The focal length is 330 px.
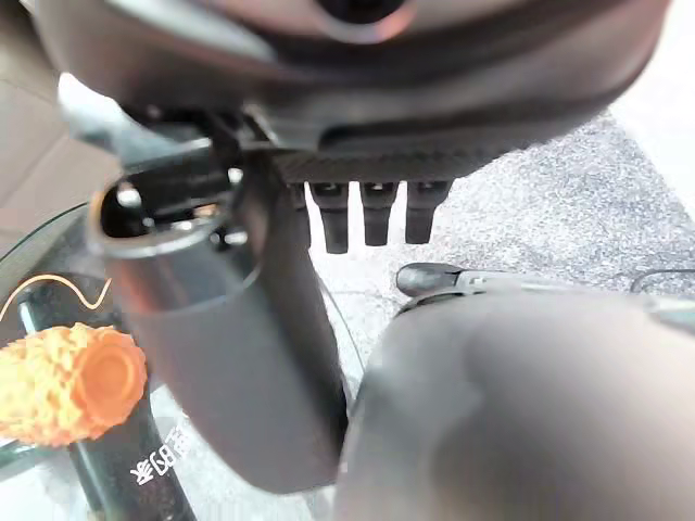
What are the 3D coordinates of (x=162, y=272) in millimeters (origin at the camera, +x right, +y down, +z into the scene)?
(-29, 0, 51)

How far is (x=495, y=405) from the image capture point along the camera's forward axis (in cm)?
6.4

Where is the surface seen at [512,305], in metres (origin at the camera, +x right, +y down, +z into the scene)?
(0.064, 0.013, 0.126)

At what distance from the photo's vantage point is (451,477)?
0.182 ft

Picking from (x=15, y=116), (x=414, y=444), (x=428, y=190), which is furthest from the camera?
(x=15, y=116)

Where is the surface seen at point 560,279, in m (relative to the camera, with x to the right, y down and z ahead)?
(0.369, 0.016, 0.563)

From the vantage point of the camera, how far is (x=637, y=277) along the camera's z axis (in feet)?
1.74

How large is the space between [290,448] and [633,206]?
2.317ft

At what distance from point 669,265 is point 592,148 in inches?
9.30

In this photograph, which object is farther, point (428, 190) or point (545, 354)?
point (428, 190)

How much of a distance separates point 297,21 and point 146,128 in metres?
0.03

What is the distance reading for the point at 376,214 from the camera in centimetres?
13.8

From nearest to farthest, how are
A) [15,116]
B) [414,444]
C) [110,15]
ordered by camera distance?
[110,15] → [414,444] → [15,116]

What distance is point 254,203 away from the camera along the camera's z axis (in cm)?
5.7

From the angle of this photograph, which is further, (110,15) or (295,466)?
(295,466)

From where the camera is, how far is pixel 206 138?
54mm

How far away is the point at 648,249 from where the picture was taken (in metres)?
0.53

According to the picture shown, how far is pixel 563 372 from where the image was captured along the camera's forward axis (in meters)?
0.07

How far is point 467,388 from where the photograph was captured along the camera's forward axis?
66 mm

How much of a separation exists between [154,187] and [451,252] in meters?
0.62

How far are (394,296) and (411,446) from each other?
57.5 cm

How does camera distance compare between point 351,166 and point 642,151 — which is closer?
point 351,166
